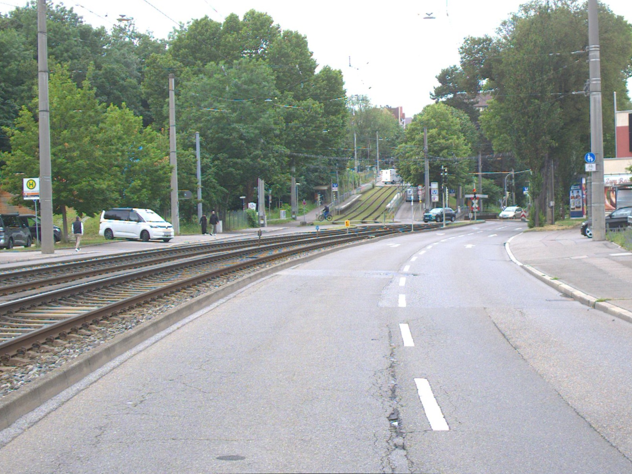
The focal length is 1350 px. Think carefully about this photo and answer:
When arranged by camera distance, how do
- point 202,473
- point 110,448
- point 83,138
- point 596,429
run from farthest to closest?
point 83,138 → point 596,429 → point 110,448 → point 202,473

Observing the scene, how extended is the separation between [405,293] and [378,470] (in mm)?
16936

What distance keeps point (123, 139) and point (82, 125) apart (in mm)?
3428

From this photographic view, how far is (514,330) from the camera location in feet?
57.7

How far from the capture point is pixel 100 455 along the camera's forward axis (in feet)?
27.8

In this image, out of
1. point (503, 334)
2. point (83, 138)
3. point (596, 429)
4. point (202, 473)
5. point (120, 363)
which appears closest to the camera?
point (202, 473)

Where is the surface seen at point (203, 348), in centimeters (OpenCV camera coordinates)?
(-124, 122, 1491)

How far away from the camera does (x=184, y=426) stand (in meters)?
9.54

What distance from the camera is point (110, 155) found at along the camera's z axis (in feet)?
240

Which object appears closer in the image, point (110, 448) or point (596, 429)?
point (110, 448)

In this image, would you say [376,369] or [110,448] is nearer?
[110,448]

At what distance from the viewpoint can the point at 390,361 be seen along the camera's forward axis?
45.9ft

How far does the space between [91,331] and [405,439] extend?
27.6 ft

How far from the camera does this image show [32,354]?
14187 mm

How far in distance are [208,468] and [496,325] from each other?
10.6 m

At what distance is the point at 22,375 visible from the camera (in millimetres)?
12102

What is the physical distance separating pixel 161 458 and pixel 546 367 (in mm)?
6029

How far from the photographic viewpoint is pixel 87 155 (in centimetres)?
7151

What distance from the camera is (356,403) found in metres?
11.0

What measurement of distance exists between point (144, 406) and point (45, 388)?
780mm

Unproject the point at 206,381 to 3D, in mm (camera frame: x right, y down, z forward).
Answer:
(-984, 1286, 12149)

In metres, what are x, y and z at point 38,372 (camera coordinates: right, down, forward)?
(-2.48, 1.21, 12.11)

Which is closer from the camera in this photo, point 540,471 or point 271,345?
point 540,471
